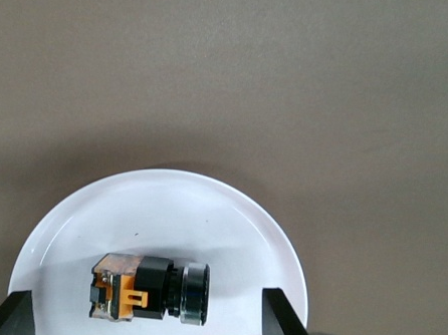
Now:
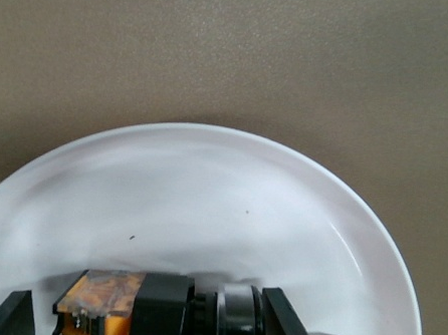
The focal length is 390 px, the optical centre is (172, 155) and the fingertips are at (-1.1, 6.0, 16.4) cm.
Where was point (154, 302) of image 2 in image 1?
[148, 270]
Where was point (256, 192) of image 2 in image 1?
[212, 208]
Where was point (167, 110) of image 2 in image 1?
[159, 159]
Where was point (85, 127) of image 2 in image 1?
[110, 167]
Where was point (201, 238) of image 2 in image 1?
[178, 235]
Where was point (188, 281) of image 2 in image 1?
[169, 261]
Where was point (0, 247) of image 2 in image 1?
[57, 237]
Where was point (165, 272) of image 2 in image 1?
[155, 255]
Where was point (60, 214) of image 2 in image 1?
[93, 219]
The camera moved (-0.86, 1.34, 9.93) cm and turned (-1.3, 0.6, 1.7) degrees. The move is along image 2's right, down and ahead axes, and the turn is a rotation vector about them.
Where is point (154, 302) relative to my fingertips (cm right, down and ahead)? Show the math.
Same point in image 1: (148, 270)
Lens distortion: small
With the camera's turn undone = (148, 270) rotated by (1.3, -0.6, -1.7) degrees = (147, 261)
Parallax in y = 261 - 302 = -41 px
Pixels from centre = 261 - 155 = 106 px
Depth = (focal length * move down - pixels from centre * move ahead) / parallax = (390 * 1.34 - 106 * 9.93) / (-41) = (522.6 - 1052.58) / (-41) = -529.98 / (-41) = 12.9 cm
Right of the camera = (x - centre x) * depth / focal length = (154 - 172) * 12.9 / 390 = -0.6 cm
Down from the camera = (y - centre y) * depth / focal length = (302 - 155) * 12.9 / 390 = 4.9 cm
Offset = (right, down, depth) - fingertips = (-0.6, 4.9, 12.9) - (-1.1, 6.0, 16.4) = (0.5, -1.1, -3.5) cm
Between the fingers? maybe
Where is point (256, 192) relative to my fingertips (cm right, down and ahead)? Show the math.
Same point in image 1: (212, 208)
Lens distortion: small
With the camera's turn undone = (212, 208) rotated by (1.3, -0.6, -1.7) degrees = (209, 198)
Parallax in x = 209 - 256 = -47 px
Pixels from centre = 209 - 172 = 37 px
Depth = (focal length * move right - pixels from centre * move ahead) / parallax = (390 * (-0.86) - 37 * 9.93) / (-47) = (-335.4 - 367.41) / (-47) = -702.81 / (-47) = 15.0 cm
Right of the camera = (x - centre x) * depth / focal length = (256 - 172) * 15.0 / 390 = 3.2 cm
Down from the camera = (y - centre y) * depth / focal length = (192 - 155) * 15.0 / 390 = 1.4 cm
Offset = (right, down, depth) - fingertips = (3.2, 1.4, 15.0) - (-1.1, 6.0, 16.4) = (4.3, -4.6, -1.4) cm
Between the fingers? no
